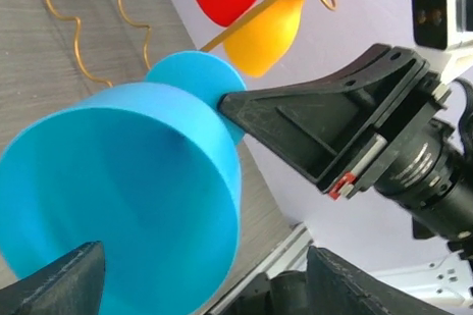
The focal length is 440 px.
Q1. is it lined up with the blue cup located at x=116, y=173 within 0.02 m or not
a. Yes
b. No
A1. b

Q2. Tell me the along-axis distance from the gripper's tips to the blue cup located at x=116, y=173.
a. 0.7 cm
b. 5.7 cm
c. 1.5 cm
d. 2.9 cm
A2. b

